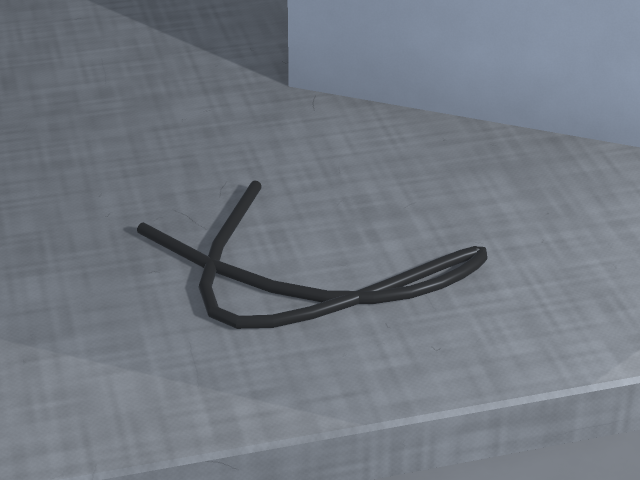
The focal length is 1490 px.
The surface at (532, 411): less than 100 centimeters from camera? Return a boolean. True
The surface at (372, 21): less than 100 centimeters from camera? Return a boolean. True
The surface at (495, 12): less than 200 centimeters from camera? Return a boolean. True
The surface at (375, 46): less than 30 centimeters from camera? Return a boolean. False
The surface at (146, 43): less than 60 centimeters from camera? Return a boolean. False
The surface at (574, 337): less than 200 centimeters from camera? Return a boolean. True
